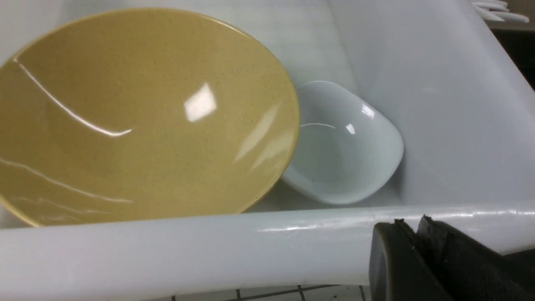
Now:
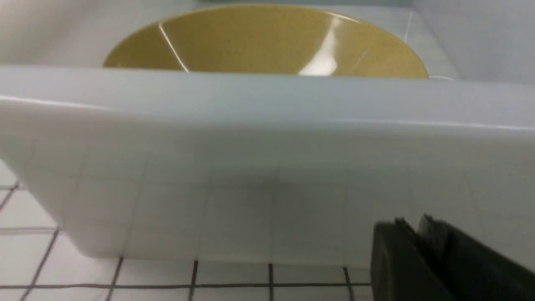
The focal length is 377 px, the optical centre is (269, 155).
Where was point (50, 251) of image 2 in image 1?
out of view
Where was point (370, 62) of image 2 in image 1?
[256, 80]
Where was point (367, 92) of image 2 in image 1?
[211, 237]
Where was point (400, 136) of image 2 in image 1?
[233, 281]
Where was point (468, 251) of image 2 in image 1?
on the gripper
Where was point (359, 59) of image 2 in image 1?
[247, 74]
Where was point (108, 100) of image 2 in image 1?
out of view
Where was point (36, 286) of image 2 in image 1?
out of view
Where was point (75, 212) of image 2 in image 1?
out of view
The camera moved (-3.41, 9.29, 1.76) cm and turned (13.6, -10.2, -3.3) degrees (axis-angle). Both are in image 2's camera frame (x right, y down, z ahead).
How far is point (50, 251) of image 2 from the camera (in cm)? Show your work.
Match in image 1: out of view, so can't triangulate
Depth by eye ≈ 24.3 cm
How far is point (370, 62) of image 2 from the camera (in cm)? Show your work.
Match in image 1: (256, 80)
Lens distortion: small
Without the rotation = (256, 80) rotated by (-13.6, 10.2, 3.3) degrees = (325, 172)
Parallax in y = 172 - 62 = 110 px
Pixels from centre = 172 - 155 = 17 px
Depth = (focal length × move down - pixels from centre × move ahead) / parallax = (377 × 9.29 - 17 × 1.76) / 110 = (3502.33 - 29.92) / 110 = 3472.41 / 110 = 31.6 cm
